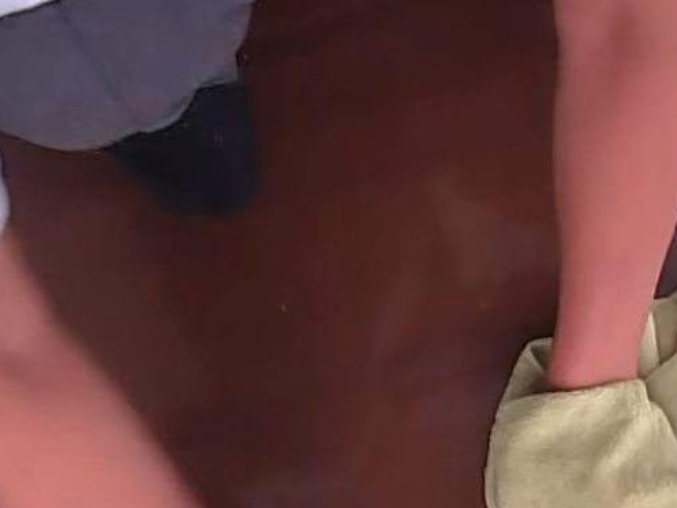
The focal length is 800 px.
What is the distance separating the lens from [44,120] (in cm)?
29.9

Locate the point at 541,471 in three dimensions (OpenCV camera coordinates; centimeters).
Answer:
(11.2, 12.1, 41.9)

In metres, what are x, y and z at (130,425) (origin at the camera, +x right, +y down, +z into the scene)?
(-0.096, 0.081, 0.375)

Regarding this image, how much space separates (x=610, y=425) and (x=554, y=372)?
0.043 m

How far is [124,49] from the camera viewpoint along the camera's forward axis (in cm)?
27.3

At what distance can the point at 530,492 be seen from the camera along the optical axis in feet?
1.378

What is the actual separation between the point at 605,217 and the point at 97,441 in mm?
262

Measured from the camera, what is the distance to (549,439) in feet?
1.404

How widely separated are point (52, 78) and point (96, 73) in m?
0.014

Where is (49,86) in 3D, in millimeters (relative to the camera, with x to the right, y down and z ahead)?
(-93, -53, 283)

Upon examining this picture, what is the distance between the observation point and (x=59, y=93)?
0.285 meters

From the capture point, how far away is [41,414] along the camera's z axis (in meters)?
0.350

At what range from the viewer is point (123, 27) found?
0.881ft

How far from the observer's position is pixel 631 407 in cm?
42.1

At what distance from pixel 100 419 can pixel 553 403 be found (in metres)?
0.237

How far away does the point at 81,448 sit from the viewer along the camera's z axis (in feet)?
1.175
